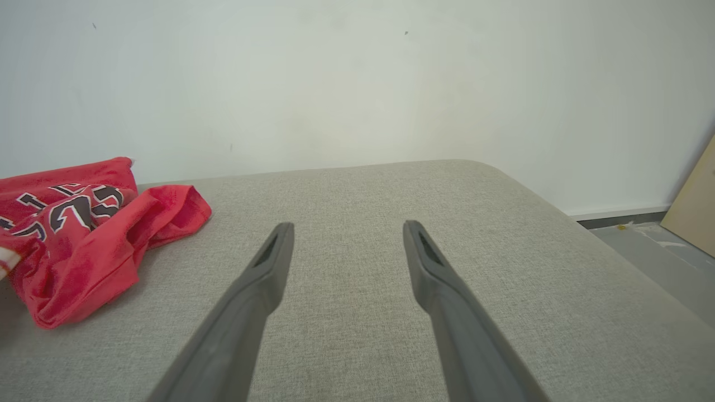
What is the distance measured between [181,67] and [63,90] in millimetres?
241

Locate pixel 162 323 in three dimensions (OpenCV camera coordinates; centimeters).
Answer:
(-14.8, 9.4, 20.5)

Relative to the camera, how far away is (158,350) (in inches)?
7.42

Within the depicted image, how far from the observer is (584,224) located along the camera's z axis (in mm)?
845

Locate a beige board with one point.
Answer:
(695, 206)

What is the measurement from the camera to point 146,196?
0.847 feet

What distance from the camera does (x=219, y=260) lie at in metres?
0.259

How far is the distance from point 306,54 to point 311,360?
53.0 cm

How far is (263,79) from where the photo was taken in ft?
1.791

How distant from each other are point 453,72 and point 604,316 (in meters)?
0.522

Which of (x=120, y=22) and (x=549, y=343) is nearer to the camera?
(x=549, y=343)

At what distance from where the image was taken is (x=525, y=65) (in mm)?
591

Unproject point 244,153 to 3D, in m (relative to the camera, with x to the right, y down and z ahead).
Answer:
(-0.247, -0.105, 0.611)

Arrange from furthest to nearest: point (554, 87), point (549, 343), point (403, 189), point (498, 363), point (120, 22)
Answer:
point (554, 87), point (120, 22), point (403, 189), point (549, 343), point (498, 363)

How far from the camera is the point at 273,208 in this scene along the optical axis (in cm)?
33.7

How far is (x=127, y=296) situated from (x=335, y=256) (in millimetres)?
179

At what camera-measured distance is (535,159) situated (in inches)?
27.91

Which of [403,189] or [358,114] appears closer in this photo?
[403,189]
